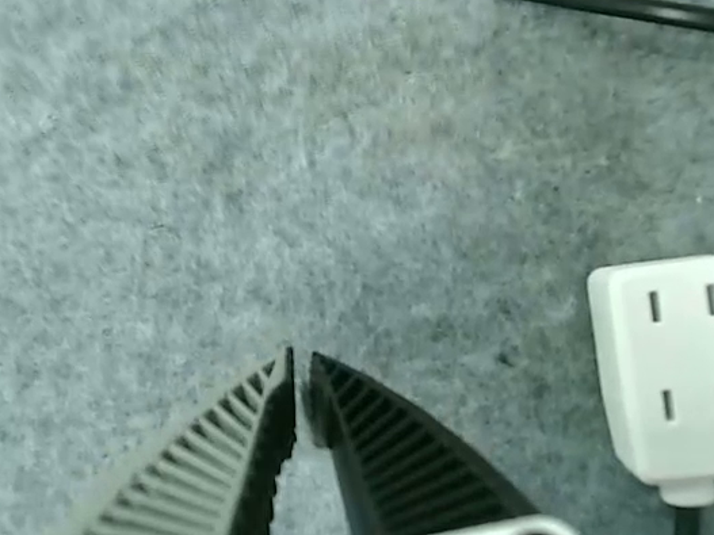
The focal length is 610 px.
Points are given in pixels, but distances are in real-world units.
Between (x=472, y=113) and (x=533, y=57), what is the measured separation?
0.88 inches

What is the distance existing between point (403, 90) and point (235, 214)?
5.8cm

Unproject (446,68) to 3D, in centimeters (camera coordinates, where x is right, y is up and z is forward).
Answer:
(2.5, 5.5, 16.8)

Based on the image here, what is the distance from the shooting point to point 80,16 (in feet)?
0.592

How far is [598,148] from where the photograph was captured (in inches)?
6.37

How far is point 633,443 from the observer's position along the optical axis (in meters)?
0.137

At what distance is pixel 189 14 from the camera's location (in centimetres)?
17.7

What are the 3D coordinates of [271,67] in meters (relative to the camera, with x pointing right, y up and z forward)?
(-0.024, 0.057, 0.173)

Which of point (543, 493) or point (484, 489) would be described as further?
point (543, 493)

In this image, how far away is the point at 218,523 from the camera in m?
0.078

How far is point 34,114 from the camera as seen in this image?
0.586 ft

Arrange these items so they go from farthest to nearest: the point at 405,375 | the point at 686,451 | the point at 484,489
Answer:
the point at 405,375 → the point at 686,451 → the point at 484,489

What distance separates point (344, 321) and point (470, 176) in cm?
5.2

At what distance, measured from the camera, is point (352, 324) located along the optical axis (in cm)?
16.3

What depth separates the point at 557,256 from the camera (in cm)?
16.0

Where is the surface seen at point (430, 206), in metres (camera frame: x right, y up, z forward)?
(0.020, 0.016, 0.165)

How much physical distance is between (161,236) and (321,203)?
4.6 cm

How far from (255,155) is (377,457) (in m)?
0.103

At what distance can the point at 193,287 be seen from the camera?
169mm

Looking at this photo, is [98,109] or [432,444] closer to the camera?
[432,444]

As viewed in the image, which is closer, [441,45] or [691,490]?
[691,490]

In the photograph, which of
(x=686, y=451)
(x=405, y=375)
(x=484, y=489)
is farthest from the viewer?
(x=405, y=375)

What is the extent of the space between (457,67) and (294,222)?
2.44 inches
